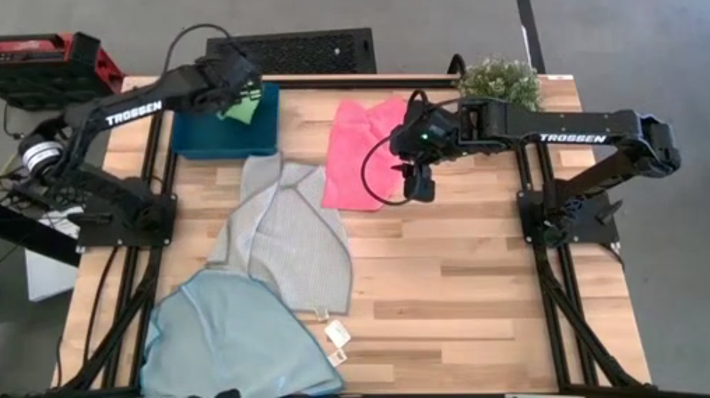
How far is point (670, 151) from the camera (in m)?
0.664
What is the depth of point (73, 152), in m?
0.671
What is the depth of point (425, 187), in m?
0.803
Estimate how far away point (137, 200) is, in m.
0.891
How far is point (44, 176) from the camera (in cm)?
66.5
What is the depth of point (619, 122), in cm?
64.7
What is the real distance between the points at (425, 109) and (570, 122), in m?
0.214
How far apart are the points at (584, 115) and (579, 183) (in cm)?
23.1
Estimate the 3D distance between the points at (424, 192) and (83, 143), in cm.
56.4
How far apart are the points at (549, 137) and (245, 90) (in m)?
0.599
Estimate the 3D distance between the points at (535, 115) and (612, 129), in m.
0.105
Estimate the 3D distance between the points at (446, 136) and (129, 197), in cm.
62.2
